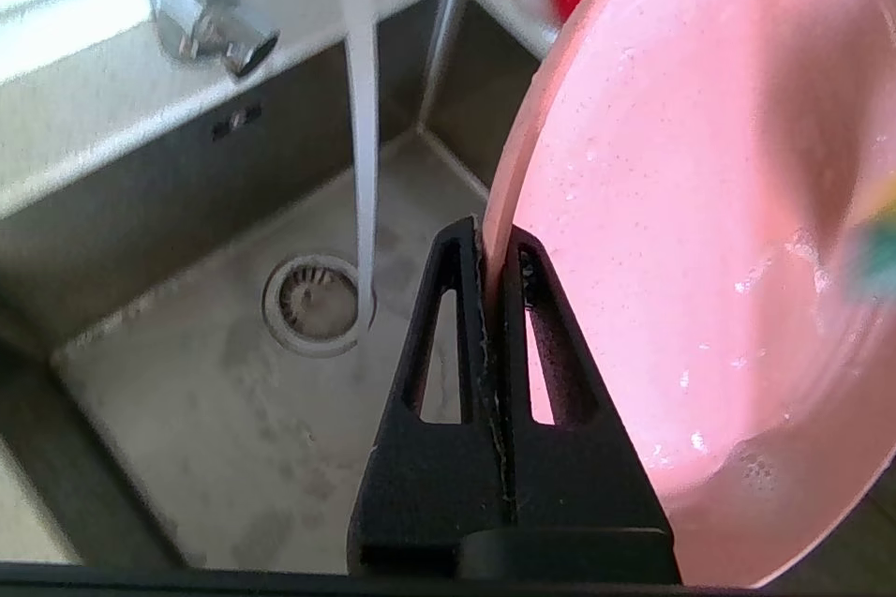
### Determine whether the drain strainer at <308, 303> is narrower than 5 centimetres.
nope

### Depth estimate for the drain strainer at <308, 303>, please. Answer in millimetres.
644 millimetres

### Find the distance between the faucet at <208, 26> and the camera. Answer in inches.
16.0 inches

